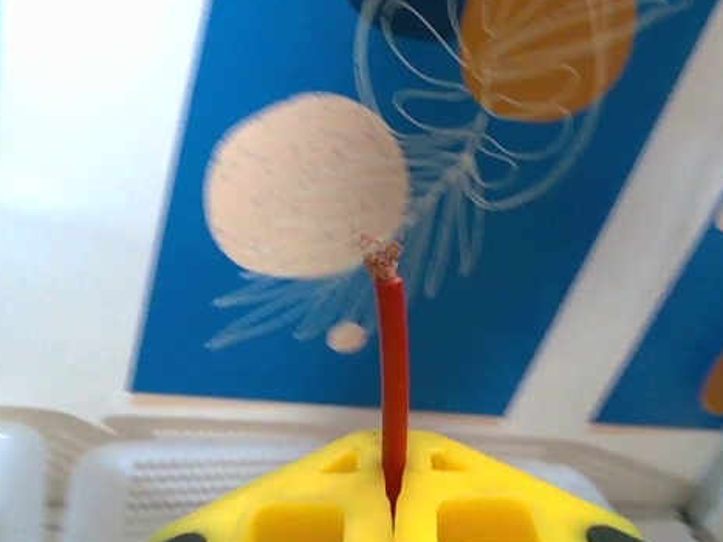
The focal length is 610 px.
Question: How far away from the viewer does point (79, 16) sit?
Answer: The estimated depth of point (79, 16) from the camera is 0.404 metres.

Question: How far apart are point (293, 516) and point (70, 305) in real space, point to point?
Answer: The real-world distance between point (293, 516) and point (70, 305) is approximately 0.496 metres.

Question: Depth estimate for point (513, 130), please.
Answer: The camera is separated from point (513, 130) by 0.526 metres.

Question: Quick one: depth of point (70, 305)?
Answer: Relative to the camera, point (70, 305) sits at a depth of 0.513 metres.

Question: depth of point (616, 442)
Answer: Measured from the camera, point (616, 442) is 0.801 metres away.

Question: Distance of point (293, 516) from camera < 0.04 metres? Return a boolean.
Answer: false

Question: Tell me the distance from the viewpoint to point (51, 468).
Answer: The camera sees point (51, 468) at a depth of 0.552 metres.

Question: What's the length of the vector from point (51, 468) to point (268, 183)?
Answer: The 3D distance between point (51, 468) and point (268, 183) comes to 0.319 metres.

